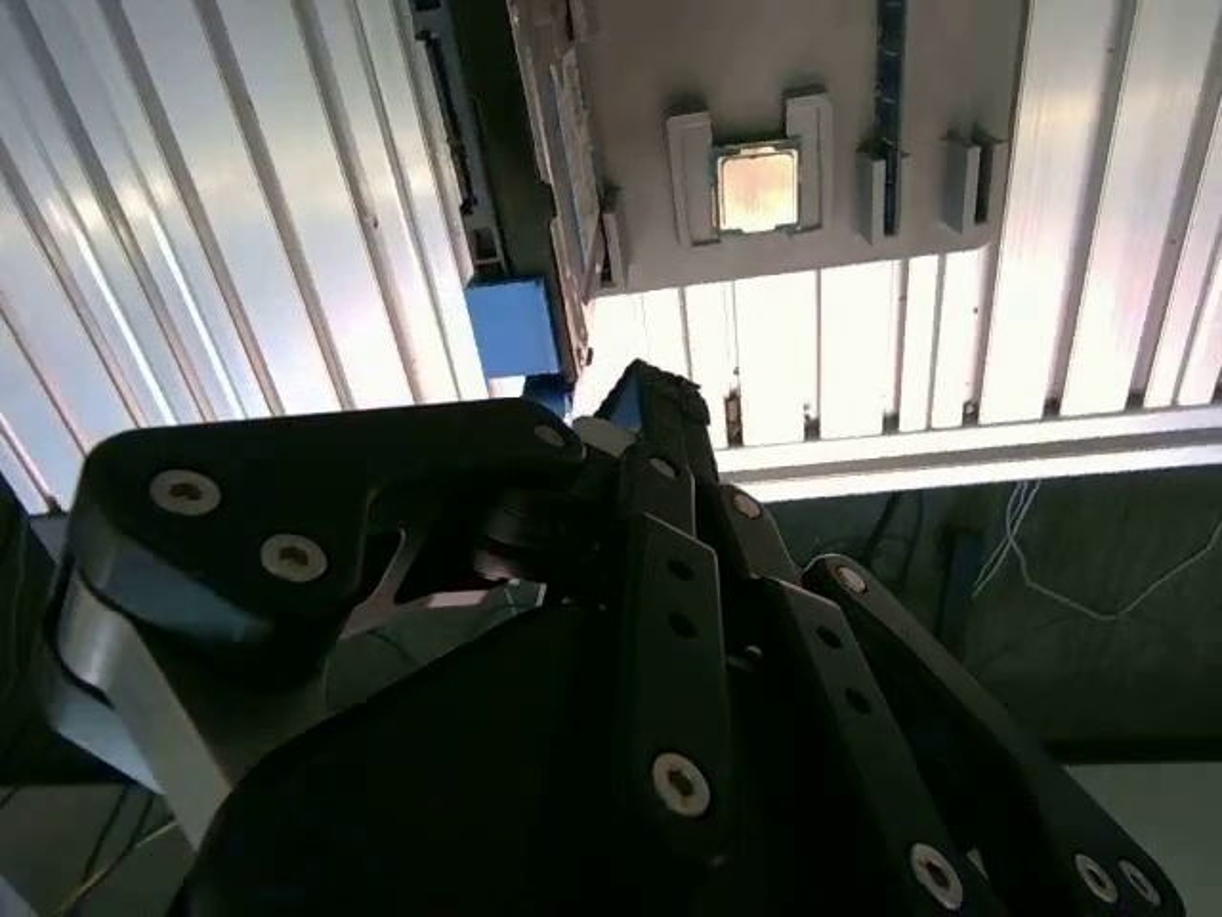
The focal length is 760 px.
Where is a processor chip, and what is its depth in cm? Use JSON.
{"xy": [757, 176], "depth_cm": 30.9}
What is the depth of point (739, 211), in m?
0.316
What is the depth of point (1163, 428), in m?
0.384
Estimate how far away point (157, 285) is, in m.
0.367
